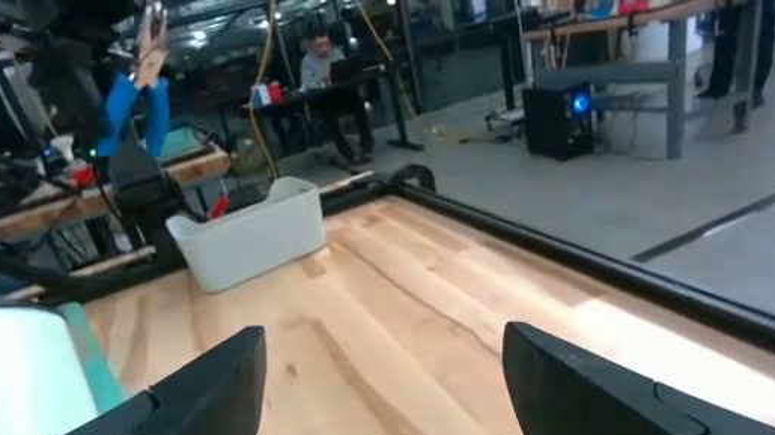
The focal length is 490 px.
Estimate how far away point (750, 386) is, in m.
0.29
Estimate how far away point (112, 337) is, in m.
0.58
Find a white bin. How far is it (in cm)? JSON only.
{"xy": [246, 232], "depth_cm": 60.3}
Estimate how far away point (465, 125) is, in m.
4.93
